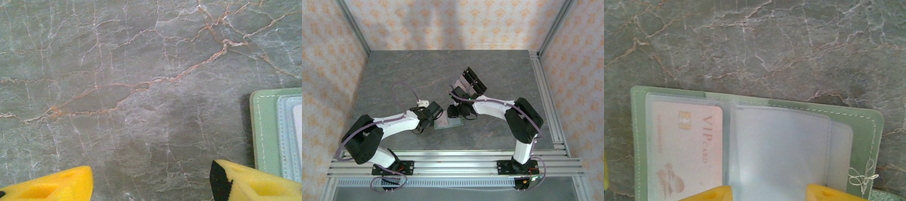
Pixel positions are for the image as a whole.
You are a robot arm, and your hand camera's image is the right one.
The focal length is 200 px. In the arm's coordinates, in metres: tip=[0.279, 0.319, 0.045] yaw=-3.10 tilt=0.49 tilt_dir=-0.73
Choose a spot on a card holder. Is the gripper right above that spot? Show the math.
Card holder: at (866, 131)
Spot straight below the gripper: (781, 176)
Gap right in the image ≈ 0.043 m
Gap up in the image ≈ 0.027 m
Image right, in the arm's axes = (cos(yaw), sin(yaw)) = (cos(-3.10), sin(-3.10)) = (-0.999, -0.042)
Image up, in the arm's axes = (-sin(yaw), cos(yaw)) = (0.042, -0.999)
Move = gap right · image right + gap up · image up = 0.043 · (-0.999, -0.042) + 0.027 · (0.042, -0.999) = (-0.042, -0.029) m
Target = tip + move = (0.279, 0.319) + (-0.042, -0.029) = (0.237, 0.290) m
Distance to move = √((-0.042)² + (-0.029)²) = 0.051 m
Lined up (within 0.02 m)? 0.051 ≥ 0.02, so no
